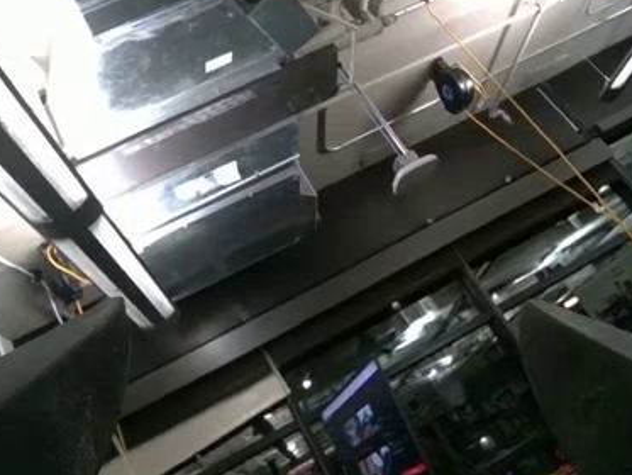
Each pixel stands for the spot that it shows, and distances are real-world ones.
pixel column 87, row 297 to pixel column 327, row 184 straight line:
1.87 meters
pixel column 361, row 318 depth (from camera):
3.60 meters
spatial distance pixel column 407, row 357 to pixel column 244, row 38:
2.33 meters
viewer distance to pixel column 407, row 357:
3.66 meters
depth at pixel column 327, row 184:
4.06 meters
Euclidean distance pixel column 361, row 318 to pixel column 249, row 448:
1.08 meters
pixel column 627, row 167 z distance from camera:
4.12 meters
